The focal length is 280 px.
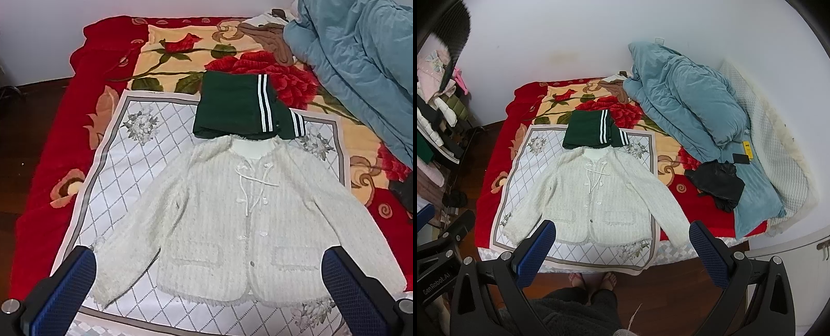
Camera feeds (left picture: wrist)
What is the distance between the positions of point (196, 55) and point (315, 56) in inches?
21.33

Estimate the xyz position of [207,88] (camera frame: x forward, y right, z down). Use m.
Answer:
(1.002, 0.006, -0.296)

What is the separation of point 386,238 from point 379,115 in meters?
0.48

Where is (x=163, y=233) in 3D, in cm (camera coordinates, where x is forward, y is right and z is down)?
(77.1, -12.4, 18.9)

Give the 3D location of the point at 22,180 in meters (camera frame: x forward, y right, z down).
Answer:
(1.396, -1.109, 0.080)

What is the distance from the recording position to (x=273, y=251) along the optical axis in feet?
2.40

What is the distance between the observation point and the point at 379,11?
82.5 cm

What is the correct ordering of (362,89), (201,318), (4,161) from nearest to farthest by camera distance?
(201,318) < (362,89) < (4,161)

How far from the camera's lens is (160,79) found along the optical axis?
1.12 m

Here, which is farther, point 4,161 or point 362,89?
point 4,161

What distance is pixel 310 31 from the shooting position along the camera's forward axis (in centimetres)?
111.0

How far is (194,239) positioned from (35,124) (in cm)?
151.7

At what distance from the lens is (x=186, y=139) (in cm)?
94.9

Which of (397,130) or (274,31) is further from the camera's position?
(274,31)

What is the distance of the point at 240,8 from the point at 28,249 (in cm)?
151.2

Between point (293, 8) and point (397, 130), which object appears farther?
point (293, 8)

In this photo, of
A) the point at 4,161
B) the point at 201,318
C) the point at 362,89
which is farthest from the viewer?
the point at 4,161

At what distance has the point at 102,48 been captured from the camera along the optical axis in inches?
48.88

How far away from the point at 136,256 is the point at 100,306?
179mm

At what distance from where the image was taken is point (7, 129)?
1600 millimetres

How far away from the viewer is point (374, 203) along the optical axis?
81.7cm

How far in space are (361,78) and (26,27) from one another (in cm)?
194.8

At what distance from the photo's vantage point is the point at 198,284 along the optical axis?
68.6 centimetres
